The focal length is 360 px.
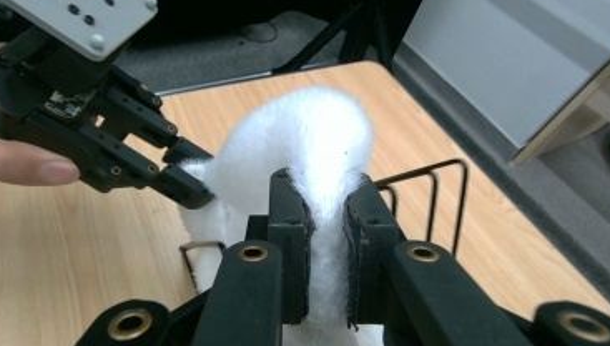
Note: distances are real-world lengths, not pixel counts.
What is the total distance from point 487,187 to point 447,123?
117.6cm

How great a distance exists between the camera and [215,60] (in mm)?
1534

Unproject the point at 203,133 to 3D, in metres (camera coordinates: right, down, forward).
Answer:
(-0.123, -0.047, 0.433)

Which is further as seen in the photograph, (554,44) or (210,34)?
(210,34)

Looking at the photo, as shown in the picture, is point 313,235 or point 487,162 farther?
point 487,162

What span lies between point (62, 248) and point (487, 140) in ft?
4.987

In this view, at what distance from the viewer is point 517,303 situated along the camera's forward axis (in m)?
0.374

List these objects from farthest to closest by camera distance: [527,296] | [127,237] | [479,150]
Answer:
[479,150], [527,296], [127,237]

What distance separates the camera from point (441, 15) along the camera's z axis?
151.4 cm

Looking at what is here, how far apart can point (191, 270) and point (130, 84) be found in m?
0.177

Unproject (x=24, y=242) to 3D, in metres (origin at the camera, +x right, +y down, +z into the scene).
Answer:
(-0.253, 0.062, 0.310)

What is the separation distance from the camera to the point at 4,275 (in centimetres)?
29.0

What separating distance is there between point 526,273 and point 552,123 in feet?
3.645

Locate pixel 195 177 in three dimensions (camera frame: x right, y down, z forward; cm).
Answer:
(-7.4, 0.3, 23.8)

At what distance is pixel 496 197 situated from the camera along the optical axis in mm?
462

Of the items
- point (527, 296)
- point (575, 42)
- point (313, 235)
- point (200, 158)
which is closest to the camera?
point (313, 235)

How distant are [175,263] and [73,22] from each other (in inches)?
9.19

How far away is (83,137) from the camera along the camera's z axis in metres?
0.188

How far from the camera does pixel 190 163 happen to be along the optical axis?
239mm

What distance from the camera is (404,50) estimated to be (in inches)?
67.53

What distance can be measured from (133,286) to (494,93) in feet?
4.820

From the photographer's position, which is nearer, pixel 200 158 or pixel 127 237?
pixel 200 158

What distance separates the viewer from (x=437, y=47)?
61.75 inches
